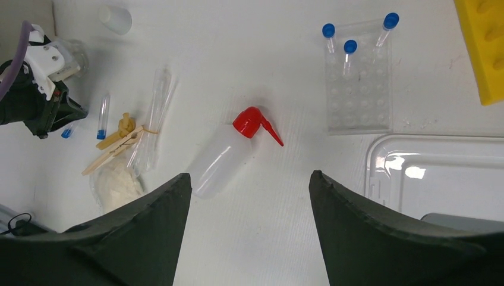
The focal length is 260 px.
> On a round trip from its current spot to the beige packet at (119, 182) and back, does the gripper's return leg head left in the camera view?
no
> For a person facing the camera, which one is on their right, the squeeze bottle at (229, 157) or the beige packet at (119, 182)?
the beige packet
